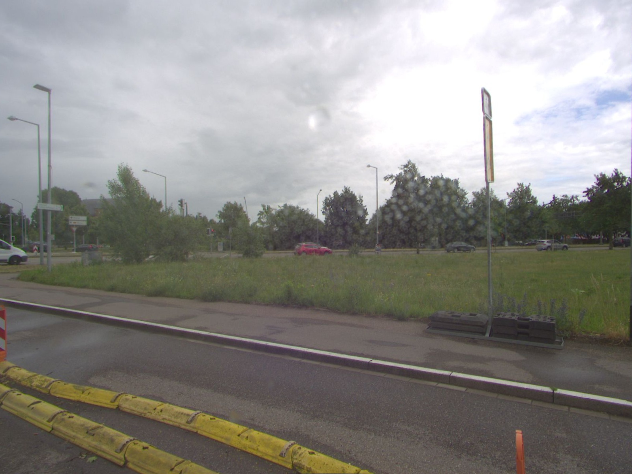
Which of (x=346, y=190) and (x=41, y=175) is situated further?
(x=346, y=190)

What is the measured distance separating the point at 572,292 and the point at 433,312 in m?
5.62

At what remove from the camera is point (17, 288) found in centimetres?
1324

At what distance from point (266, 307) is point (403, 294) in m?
3.05

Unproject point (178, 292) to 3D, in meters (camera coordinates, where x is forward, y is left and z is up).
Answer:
(10.66, 3.74, -1.45)

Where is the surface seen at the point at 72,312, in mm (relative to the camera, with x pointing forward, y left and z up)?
(8903, 5484, -1640)

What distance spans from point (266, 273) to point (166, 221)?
13.3 metres

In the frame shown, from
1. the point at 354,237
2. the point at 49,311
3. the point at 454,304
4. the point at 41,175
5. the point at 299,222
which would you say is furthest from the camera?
the point at 354,237

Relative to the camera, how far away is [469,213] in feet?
229

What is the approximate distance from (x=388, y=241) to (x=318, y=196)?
19.4 m

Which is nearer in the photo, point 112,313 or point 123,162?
point 112,313

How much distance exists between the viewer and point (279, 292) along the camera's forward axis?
362 inches

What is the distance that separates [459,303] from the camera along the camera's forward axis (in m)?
8.12

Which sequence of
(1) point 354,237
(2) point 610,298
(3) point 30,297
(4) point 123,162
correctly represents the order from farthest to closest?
1. (1) point 354,237
2. (4) point 123,162
3. (3) point 30,297
4. (2) point 610,298

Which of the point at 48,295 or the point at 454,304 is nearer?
the point at 454,304

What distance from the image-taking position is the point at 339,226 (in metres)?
68.9

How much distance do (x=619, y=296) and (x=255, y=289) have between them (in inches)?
350

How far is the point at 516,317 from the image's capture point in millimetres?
5524

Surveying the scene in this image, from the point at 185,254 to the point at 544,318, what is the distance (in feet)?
74.5

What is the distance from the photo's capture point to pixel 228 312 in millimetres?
8201

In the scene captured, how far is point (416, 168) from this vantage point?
149 ft

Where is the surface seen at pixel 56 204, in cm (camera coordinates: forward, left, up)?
(1785, 1164, 140)

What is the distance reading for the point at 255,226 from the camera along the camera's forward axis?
32475 mm
